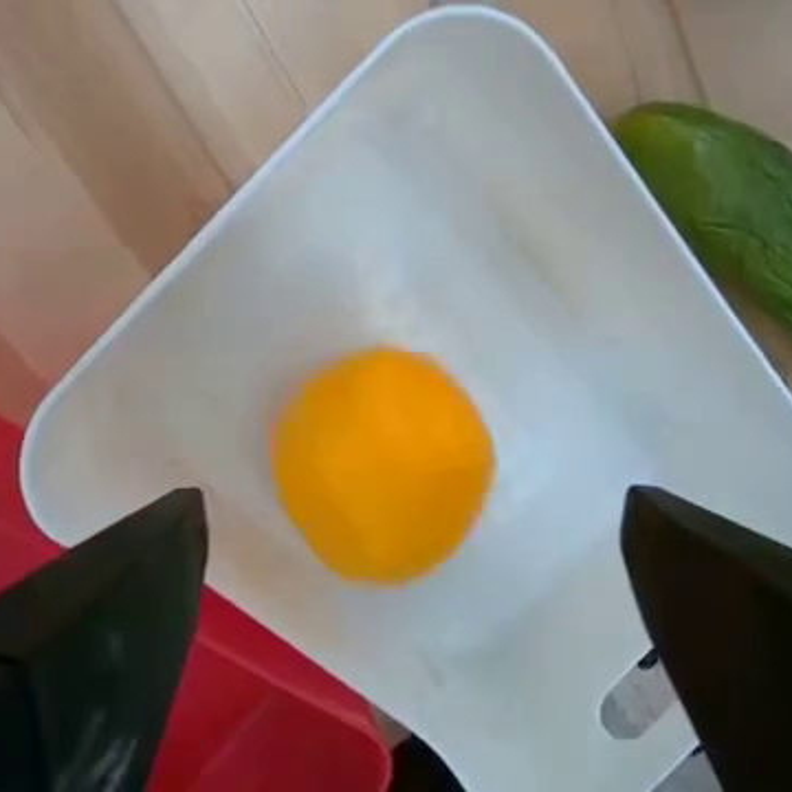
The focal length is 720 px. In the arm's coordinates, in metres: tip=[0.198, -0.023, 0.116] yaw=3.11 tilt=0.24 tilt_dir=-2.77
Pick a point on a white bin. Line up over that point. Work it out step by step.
White bin: pixel (445, 229)
Where the gripper would land: (299, 359)
Gap right in the picture ≈ 0.047 m
Gap up in the picture ≈ 0.039 m
Picture right, in the arm's axes = (cos(yaw), sin(yaw)) = (cos(3.11), sin(3.11)) = (-1.000, 0.032)
Picture up, in the arm's axes = (-sin(yaw), cos(yaw)) = (-0.032, -1.000)
Move = gap right × picture right + gap up × picture up = 0.047 × (-1.000, 0.032) + 0.039 × (-0.032, -1.000) = (-0.048, -0.037) m
New position = tip + move = (0.198, -0.023) + (-0.048, -0.037) = (0.150, -0.060) m
Length of the move = √((-0.048)² + (-0.037)²) = 0.061 m
Already lined up (within 0.02 m)? 0.061 ≥ 0.02, so no
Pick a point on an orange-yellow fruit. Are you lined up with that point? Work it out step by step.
Orange-yellow fruit: pixel (381, 443)
Where the gripper would land: (299, 359)
Gap right in the picture ≈ 0.019 m
Gap up in the picture ≈ -0.018 m
Picture right, in the arm's axes = (cos(yaw), sin(yaw)) = (cos(3.11), sin(3.11)) = (-1.000, 0.032)
Picture up, in the arm's axes = (-sin(yaw), cos(yaw)) = (-0.032, -1.000)
Move = gap right × picture right + gap up × picture up = 0.019 × (-1.000, 0.032) + (-0.018) × (-0.032, -1.000) = (-0.018, 0.019) m
New position = tip + move = (0.198, -0.023) + (-0.018, 0.019) = (0.180, -0.004) m
Length of the move = √((-0.018)² + 0.019²) = 0.026 m
Lined up (within 0.02 m)? 0.026 ≥ 0.02, so no
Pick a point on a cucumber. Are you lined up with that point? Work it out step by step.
Cucumber: pixel (773, 229)
Where the gripper would land: (299, 359)
Gap right in the picture ≈ 0.142 m
Gap up in the picture ≈ 0.040 m
Picture right, in the arm's axes = (cos(yaw), sin(yaw)) = (cos(3.11), sin(3.11)) = (-1.000, 0.032)
Picture up, in the arm's axes = (-sin(yaw), cos(yaw)) = (-0.032, -1.000)
Move = gap right × picture right + gap up × picture up = 0.142 × (-1.000, 0.032) + 0.040 × (-0.032, -1.000) = (-0.143, -0.035) m
New position = tip + move = (0.198, -0.023) + (-0.143, -0.035) = (0.055, -0.058) m
Length of the move = √((-0.143)² + (-0.035)²) = 0.147 m
Lined up (within 0.02 m)? 0.147 ≥ 0.02, so no
